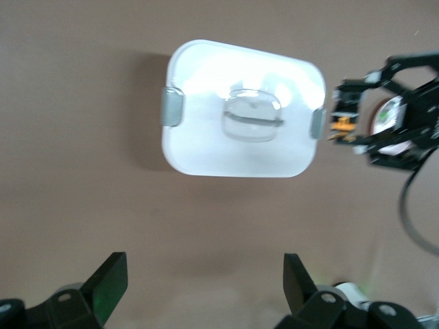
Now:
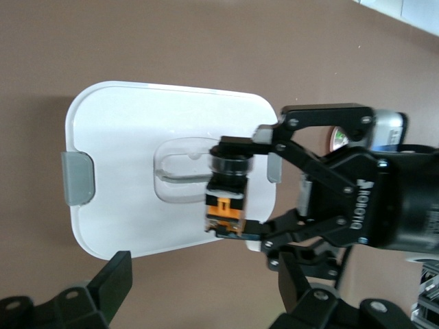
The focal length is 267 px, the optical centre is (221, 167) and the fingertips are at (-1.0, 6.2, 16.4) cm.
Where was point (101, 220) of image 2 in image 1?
[184, 140]
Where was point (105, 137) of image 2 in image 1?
[194, 80]
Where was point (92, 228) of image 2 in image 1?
[177, 145]
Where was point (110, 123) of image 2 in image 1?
[199, 70]
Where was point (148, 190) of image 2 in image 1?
[218, 125]
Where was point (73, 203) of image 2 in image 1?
[167, 123]
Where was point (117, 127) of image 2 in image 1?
[203, 73]
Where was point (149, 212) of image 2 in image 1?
[216, 142]
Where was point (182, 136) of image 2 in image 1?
[247, 88]
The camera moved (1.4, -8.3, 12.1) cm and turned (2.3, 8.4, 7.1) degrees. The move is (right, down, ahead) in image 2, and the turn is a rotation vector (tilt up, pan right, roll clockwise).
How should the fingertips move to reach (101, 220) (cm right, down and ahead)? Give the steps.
In image 1: (184, 140)
Lens distortion: small
With the camera's turn undone = (184, 140) rotated by (-2.3, -8.4, -7.1) degrees = (141, 157)
Disparity in y = 157 - 220 = -63 px
Pixels from centre = 157 - 167 = -10 px
Depth = (focal length * move down - pixels from centre * move ahead) / disparity = (267 * (-8.3) - (-10) * 12.1) / (-63) = (-2216.1 - (-121)) / (-63) = -2095.1 / (-63) = 33.3 cm
Right of the camera: about -15.1 cm
Down from the camera: about 6.7 cm
From the fingertips = (right, down, depth) - fingertips = (-15.1, 6.7, 33.3) - (-1.0, 6.2, 16.4) = (-14.1, 0.5, 16.9) cm
Is that point where the fingertips would close? no
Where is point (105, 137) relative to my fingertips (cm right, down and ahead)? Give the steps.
In image 1: (194, 80)
Lens distortion: small
With the camera's turn undone = (194, 80) rotated by (-2.3, -8.4, -7.1) degrees = (144, 96)
Disparity in y = 96 - 137 = -41 px
Pixels from centre = 96 - 167 = -71 px
Depth = (focal length * move down - pixels from centre * move ahead) / disparity = (267 * (-8.3) - (-71) * 12.1) / (-41) = (-2216.1 - (-859.1)) / (-41) = -1357 / (-41) = 33.1 cm
Right of the camera = (x - centre x) * depth / focal length = (105 - 221) * 33.1 / 267 = -14.4 cm
Down from the camera = (y - centre y) * depth / focal length = (137 - 167) * 33.1 / 267 = -3.7 cm
From the fingertips = (right, down, depth) - fingertips = (-14.4, -3.7, 33.1) - (-1.0, 6.2, 16.4) = (-13.4, -9.9, 16.7) cm
Is that point where the fingertips would close? no
